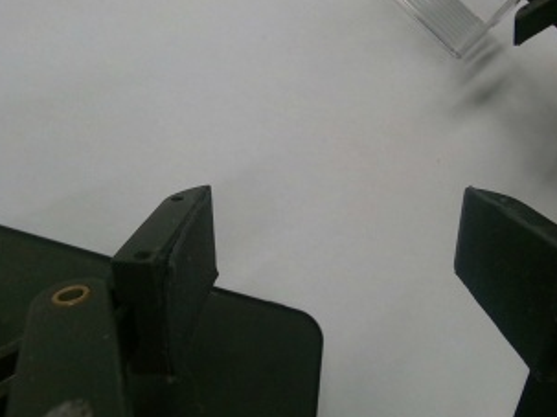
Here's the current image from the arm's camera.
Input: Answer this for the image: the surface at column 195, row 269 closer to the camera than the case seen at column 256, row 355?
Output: Yep
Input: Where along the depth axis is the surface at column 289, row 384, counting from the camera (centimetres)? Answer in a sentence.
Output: In this image, the depth of the surface at column 289, row 384 is roughly 15.1 cm.
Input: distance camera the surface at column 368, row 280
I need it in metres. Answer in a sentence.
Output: Measured from the camera, the surface at column 368, row 280 is 0.199 m away.
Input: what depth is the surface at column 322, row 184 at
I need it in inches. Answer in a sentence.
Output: Measured from the camera, the surface at column 322, row 184 is 8.5 in away.
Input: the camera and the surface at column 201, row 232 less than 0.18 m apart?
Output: Yep
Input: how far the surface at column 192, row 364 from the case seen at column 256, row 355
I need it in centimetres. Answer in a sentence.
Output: distance from the surface at column 192, row 364 to the case seen at column 256, row 355 is roughly 2.4 cm
